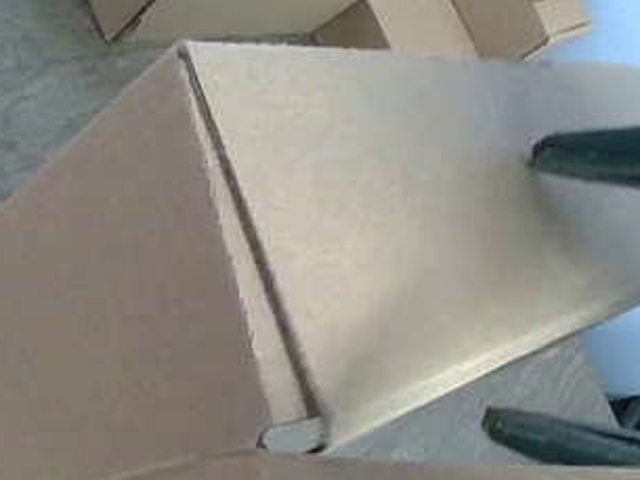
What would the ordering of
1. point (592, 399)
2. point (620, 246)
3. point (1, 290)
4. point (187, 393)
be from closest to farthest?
point (187, 393) < point (1, 290) < point (620, 246) < point (592, 399)

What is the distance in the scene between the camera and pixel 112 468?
0.141m

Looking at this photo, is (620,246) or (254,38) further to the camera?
(254,38)

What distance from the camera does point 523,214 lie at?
0.177m

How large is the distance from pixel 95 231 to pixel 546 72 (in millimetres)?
122

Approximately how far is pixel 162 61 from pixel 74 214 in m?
0.036

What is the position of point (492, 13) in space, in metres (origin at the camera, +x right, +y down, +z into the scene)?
(0.126, -0.167, 0.649)

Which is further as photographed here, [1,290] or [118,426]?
[1,290]

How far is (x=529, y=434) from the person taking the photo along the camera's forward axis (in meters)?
0.172

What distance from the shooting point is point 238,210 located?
0.122 metres

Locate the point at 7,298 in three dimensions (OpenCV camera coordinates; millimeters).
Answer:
(-66, 12, 168)

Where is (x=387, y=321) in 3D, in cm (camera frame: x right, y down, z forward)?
(1.1, 1.4, 13.6)

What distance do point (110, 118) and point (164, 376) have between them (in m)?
0.045

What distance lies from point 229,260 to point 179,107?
27mm

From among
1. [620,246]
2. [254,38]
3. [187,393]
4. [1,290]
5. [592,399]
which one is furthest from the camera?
[592,399]

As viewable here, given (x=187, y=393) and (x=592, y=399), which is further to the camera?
(x=592, y=399)

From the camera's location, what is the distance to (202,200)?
123 millimetres

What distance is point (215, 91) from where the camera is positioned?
0.129m

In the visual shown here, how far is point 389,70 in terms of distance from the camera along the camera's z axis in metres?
0.165

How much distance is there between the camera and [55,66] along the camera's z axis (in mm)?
439

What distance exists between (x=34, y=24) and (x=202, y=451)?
1.226ft

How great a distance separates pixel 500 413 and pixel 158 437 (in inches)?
3.19

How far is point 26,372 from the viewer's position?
16.4 cm
